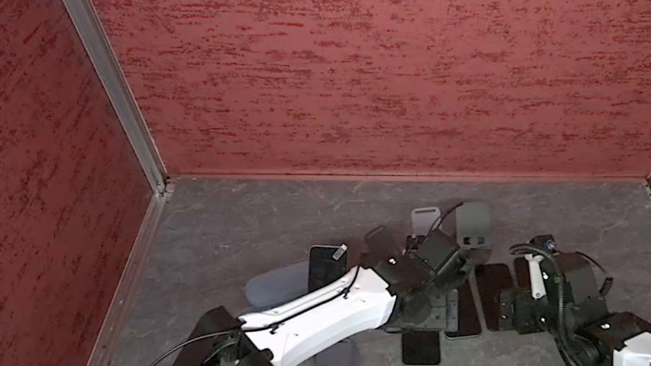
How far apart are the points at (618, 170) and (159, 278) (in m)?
1.067
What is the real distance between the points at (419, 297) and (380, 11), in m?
0.554
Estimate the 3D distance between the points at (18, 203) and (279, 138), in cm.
52.2
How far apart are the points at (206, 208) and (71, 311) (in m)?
0.348
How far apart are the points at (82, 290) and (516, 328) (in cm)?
78.6
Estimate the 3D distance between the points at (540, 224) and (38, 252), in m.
0.953
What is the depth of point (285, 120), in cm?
113.0
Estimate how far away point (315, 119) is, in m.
1.131
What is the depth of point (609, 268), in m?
1.088
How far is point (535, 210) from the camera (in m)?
1.183
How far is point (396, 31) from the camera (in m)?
0.969
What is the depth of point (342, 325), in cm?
56.7
